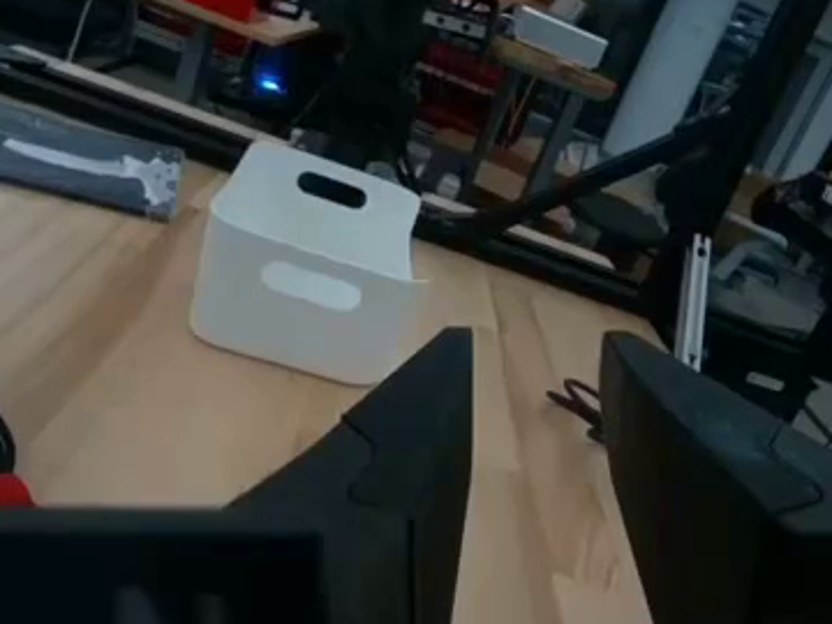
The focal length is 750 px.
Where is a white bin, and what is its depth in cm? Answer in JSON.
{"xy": [313, 257], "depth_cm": 43.1}
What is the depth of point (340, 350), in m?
0.46
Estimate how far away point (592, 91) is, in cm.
228.4
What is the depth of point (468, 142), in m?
3.48
